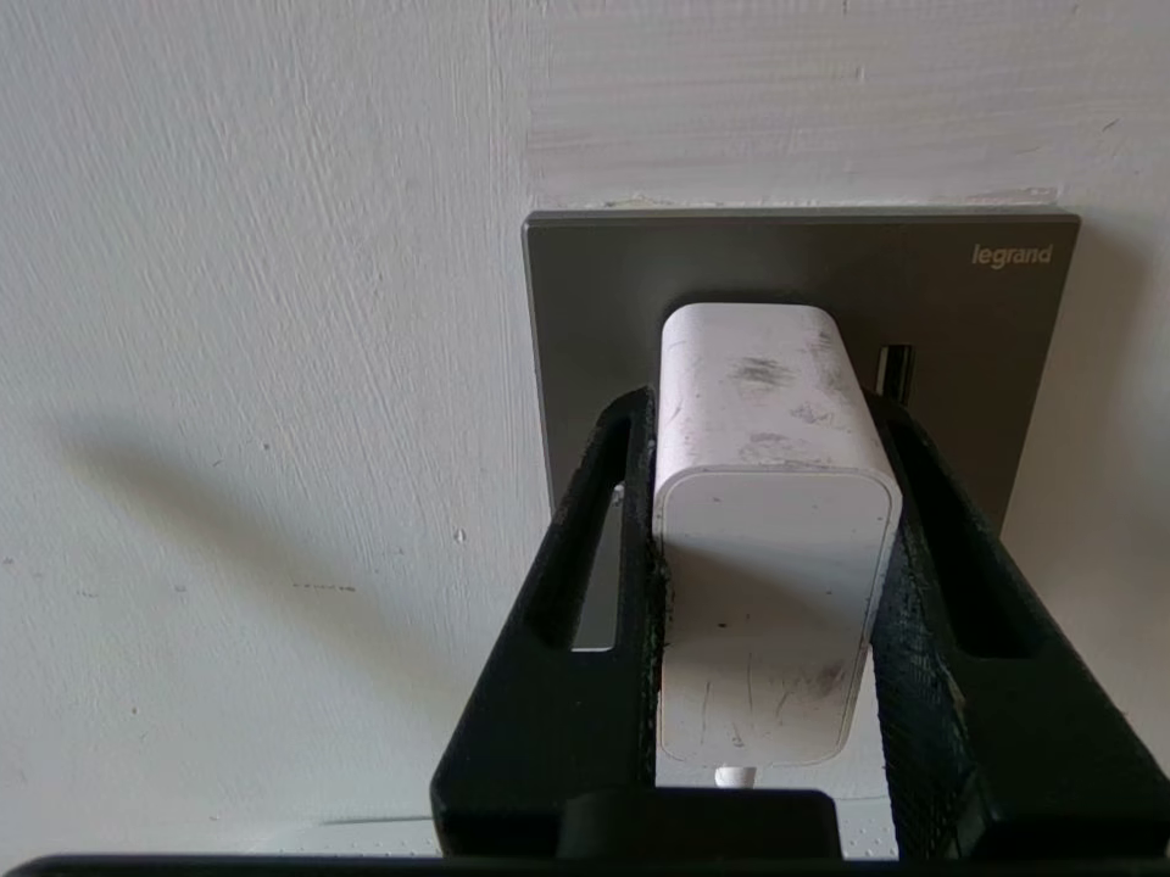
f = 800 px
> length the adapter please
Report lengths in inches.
2.8
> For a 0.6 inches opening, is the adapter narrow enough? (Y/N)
N.
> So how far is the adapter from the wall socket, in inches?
2.0
